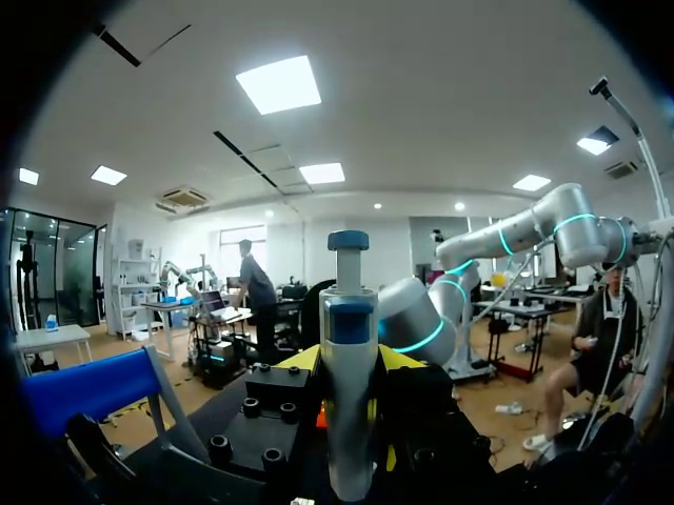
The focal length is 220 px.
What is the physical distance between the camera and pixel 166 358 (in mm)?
2089

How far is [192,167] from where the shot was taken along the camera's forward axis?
90.90 inches

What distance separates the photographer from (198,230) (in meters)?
5.104

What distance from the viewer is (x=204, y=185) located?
2969 mm

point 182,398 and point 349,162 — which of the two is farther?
point 349,162

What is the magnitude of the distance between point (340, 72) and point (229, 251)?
5.551 metres

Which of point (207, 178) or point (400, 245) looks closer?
point (207, 178)

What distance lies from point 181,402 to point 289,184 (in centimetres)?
340.8

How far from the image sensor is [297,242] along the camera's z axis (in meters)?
5.373

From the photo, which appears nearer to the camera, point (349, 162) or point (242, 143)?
point (242, 143)

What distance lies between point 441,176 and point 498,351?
283.0cm

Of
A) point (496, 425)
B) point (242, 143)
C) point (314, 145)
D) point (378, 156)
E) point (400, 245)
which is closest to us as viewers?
point (496, 425)

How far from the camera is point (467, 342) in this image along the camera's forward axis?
2.122 m

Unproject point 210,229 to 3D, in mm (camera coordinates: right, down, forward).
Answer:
(-3893, -947, 5431)

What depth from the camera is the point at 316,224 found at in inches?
212.25

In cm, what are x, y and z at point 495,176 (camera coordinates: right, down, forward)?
(247.7, -146.2, 294.8)

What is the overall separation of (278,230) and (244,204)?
1.541m

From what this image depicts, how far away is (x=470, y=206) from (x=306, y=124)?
3.970 m

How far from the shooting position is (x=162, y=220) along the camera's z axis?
12.320 feet

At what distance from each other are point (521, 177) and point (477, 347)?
2.935 metres

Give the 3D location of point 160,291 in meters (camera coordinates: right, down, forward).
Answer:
(-3.877, 0.596, 3.408)

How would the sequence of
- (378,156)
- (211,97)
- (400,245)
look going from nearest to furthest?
(211,97)
(378,156)
(400,245)

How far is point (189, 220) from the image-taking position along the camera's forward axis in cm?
421.1
